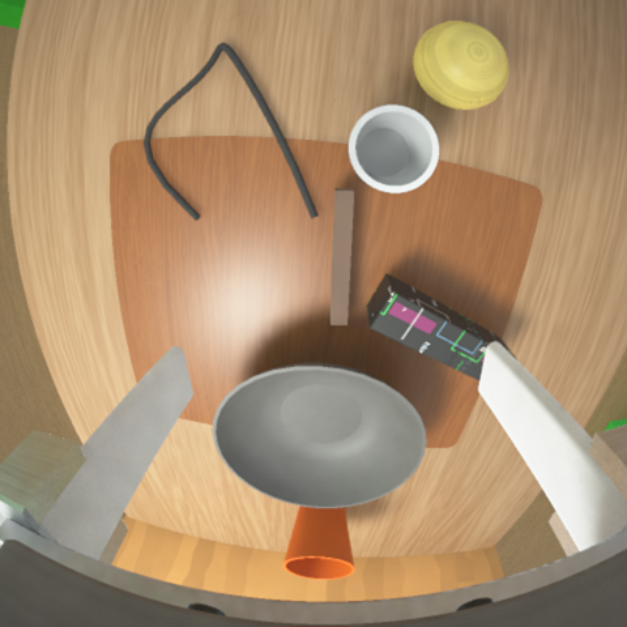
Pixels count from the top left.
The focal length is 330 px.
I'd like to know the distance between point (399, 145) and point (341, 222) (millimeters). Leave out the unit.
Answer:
66
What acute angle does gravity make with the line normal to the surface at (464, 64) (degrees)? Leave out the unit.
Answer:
23
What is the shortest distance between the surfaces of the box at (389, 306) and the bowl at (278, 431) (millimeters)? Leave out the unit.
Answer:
30
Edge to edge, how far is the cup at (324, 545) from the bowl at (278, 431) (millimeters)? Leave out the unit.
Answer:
43
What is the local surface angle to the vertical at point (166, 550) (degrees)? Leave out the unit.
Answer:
0
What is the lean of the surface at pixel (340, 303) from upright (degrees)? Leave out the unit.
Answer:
90
